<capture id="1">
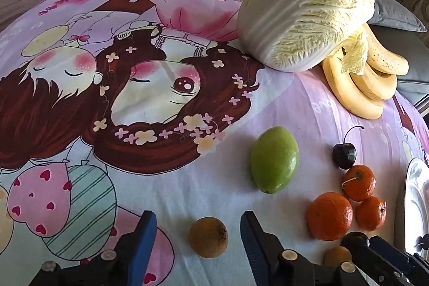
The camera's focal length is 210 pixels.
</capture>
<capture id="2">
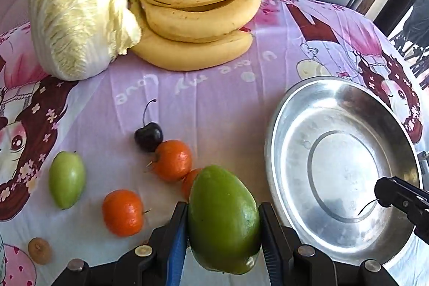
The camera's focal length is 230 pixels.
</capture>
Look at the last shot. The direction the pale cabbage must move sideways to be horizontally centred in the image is right.
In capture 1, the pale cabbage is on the right.
